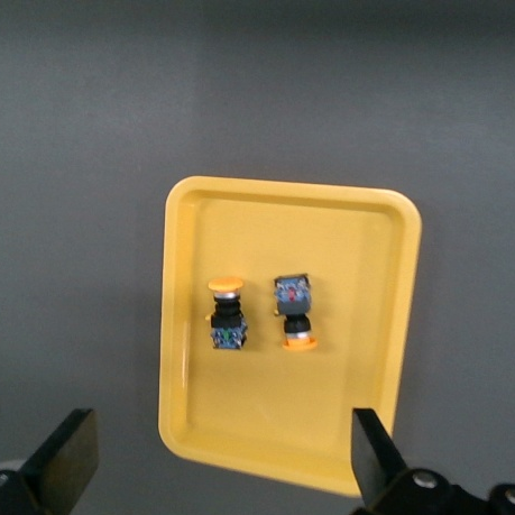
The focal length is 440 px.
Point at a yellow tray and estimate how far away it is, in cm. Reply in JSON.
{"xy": [261, 410], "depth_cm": 51.6}
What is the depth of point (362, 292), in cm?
46.7
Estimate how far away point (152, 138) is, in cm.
50.4
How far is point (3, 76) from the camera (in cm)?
54.3
